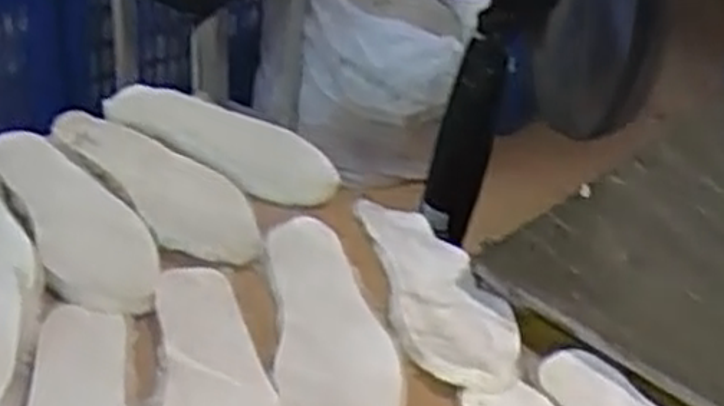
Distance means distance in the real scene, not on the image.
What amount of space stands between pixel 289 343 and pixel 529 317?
0.21m

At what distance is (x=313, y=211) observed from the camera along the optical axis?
37.71 inches

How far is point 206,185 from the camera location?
95.9 cm

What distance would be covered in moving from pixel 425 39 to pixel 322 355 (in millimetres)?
1211

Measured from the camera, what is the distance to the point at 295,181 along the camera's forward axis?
97.7cm

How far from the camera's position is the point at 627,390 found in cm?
80.3

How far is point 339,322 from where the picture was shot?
2.710 ft

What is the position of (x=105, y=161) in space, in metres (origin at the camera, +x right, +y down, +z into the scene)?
(-0.241, -0.039, 0.976)

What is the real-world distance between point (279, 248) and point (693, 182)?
44.7cm

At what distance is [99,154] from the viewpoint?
0.98 m

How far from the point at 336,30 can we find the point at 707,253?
1.08m

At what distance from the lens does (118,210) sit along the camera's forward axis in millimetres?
928

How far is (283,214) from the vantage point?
0.96 m

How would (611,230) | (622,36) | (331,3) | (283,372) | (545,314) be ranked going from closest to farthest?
1. (283,372)
2. (545,314)
3. (611,230)
4. (622,36)
5. (331,3)

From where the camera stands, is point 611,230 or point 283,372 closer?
point 283,372

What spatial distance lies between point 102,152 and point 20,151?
0.243 feet

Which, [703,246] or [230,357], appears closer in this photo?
[230,357]

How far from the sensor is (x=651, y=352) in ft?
2.66

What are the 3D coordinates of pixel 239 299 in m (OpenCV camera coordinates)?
(-0.101, 0.079, 0.852)

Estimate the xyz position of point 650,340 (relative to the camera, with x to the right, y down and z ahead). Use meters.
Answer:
(0.226, 0.108, 0.815)

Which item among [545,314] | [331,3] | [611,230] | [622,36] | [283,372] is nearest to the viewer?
[283,372]

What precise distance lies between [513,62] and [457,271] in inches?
9.58

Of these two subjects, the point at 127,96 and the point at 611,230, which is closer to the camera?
the point at 611,230
